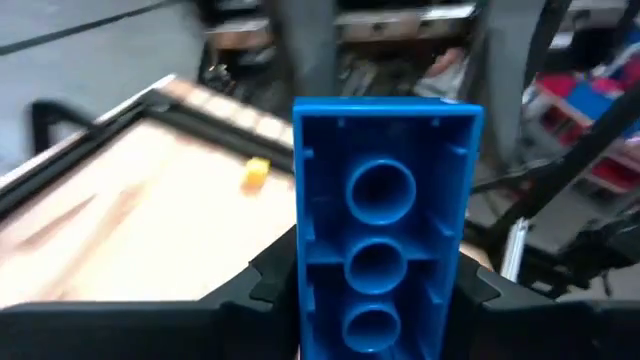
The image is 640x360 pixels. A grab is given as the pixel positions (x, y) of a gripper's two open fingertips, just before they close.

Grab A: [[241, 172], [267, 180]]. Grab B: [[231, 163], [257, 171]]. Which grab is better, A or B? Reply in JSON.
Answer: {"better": "A", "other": "finger_hits_object"}

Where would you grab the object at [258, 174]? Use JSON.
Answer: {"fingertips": [[239, 170], [269, 182]]}

